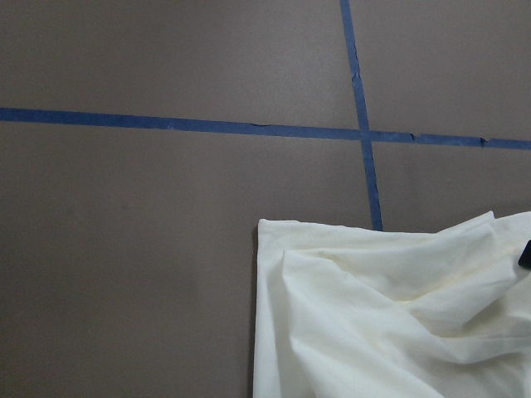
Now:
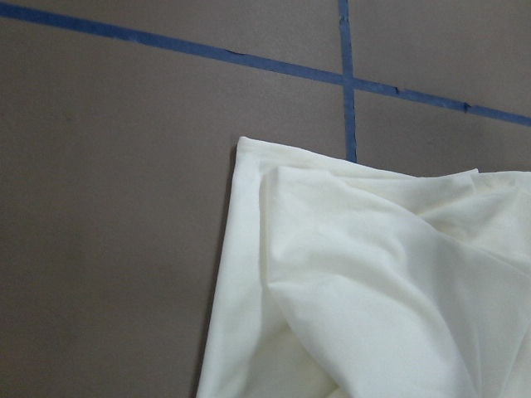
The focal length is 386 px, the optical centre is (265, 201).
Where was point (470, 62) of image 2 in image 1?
[483, 96]
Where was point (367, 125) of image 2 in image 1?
[386, 175]
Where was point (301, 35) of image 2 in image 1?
[318, 98]
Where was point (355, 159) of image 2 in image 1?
[379, 209]
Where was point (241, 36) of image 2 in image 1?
[263, 109]
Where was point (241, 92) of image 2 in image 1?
[267, 161]
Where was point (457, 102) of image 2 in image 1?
[473, 139]
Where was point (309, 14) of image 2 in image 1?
[324, 77]
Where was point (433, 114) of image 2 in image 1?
[450, 154]
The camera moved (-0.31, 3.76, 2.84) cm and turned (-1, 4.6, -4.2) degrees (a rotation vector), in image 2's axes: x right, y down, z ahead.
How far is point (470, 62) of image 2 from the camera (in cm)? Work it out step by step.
Match in image 1: (483, 96)
Lens distortion: small
Corrected for the turn = (483, 96) rotated by (1, -4.6, 4.2) degrees = (452, 108)
Parallax in y = 108 - 62 = 46 px
Pixels from centre = 108 - 201 = -93 px
Depth = (focal length * move down - pixels from centre * move ahead) / parallax = (386 * 3.76 - (-93) * 2.84) / 46 = (1451.36 - (-264.12)) / 46 = 1715.48 / 46 = 37.3 cm
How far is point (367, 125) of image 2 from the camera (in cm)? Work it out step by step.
Match in image 1: (386, 175)
Lens distortion: small
Corrected for the turn = (386, 175) rotated by (1, -4.6, 4.2) degrees = (355, 176)
Parallax in y = 176 - 125 = 51 px
Pixels from centre = 176 - 201 = -25 px
Depth = (focal length * move down - pixels from centre * move ahead) / parallax = (386 * 3.76 - (-25) * 2.84) / 51 = (1451.36 - (-71)) / 51 = 1522.36 / 51 = 29.9 cm
